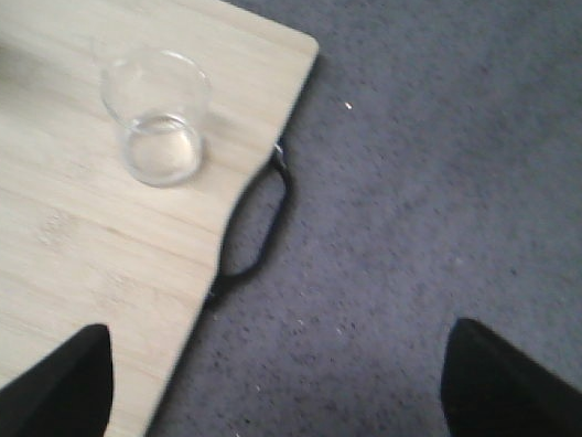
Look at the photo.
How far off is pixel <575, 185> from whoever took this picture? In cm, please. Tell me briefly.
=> Looking through the camera, pixel <575, 185> is about 37 cm away.
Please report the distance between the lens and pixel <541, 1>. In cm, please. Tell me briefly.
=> From the lens, pixel <541, 1> is about 44 cm away.
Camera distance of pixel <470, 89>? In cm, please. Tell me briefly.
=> The z-distance from the camera to pixel <470, 89> is 39 cm.
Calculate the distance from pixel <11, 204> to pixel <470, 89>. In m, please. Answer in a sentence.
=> A straight line from pixel <11, 204> to pixel <470, 89> would be 0.31 m long.
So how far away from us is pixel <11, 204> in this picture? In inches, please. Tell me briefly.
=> In camera coordinates, pixel <11, 204> has a depth of 11 in.
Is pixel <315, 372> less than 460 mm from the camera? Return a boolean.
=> True
